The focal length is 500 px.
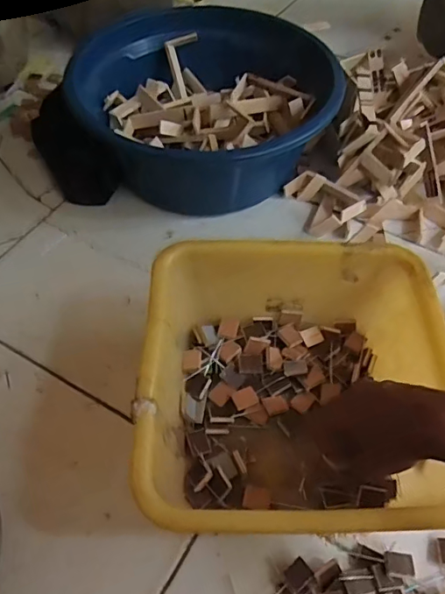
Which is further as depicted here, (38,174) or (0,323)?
(38,174)

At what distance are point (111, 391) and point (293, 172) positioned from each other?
0.410m

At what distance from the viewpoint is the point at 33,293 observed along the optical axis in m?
0.606

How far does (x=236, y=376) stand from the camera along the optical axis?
52.8 centimetres

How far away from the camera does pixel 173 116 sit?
2.337 ft

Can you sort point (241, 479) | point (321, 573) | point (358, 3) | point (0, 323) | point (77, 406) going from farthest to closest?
point (358, 3)
point (0, 323)
point (77, 406)
point (241, 479)
point (321, 573)

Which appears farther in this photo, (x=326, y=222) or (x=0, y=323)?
(x=326, y=222)

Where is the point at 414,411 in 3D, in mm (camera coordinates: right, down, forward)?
(137, 81, 354)

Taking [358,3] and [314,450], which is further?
[358,3]

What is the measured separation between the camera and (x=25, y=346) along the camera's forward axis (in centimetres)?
56.8

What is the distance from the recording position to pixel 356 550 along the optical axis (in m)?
0.444

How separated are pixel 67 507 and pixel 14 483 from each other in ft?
0.188

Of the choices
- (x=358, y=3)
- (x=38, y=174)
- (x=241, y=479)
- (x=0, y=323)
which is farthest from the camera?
(x=358, y=3)

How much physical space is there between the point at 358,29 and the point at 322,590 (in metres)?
1.050

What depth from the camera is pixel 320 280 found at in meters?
0.534

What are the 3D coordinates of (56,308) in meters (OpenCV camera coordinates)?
(-0.197, 0.014, 0.596)

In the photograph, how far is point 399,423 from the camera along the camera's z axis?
0.370 m

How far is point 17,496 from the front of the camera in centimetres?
47.1

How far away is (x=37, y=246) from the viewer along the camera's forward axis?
65.4cm

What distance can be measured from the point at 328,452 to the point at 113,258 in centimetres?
35.1

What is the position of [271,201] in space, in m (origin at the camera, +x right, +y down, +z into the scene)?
(0.069, -0.136, 0.713)

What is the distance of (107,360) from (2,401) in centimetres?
11.5

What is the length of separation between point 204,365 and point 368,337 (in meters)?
0.185
